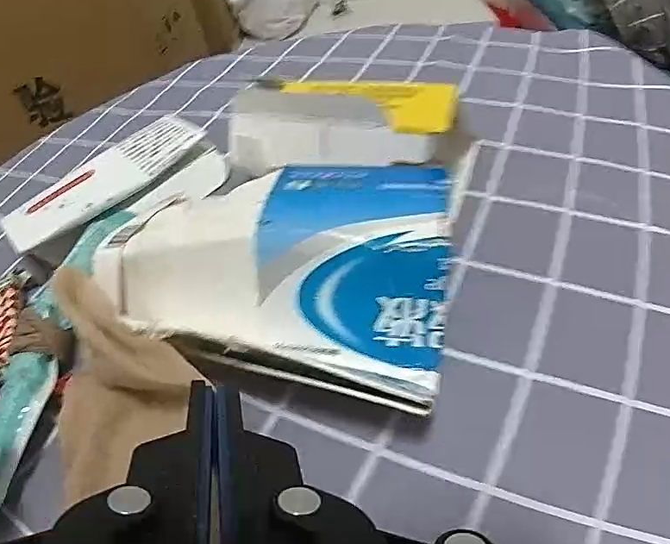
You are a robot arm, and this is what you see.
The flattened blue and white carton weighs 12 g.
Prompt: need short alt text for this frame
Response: Flattened cartons on a cloth-covered table

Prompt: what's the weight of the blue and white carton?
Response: The blue and white carton weighs 12 g.

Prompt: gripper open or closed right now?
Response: The gripper is closed, with its two fingers together.

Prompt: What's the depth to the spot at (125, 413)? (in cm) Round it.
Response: 14 centimeters

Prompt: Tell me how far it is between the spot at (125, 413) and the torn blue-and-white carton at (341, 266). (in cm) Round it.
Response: 8 centimeters

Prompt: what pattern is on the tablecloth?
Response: White grid lines

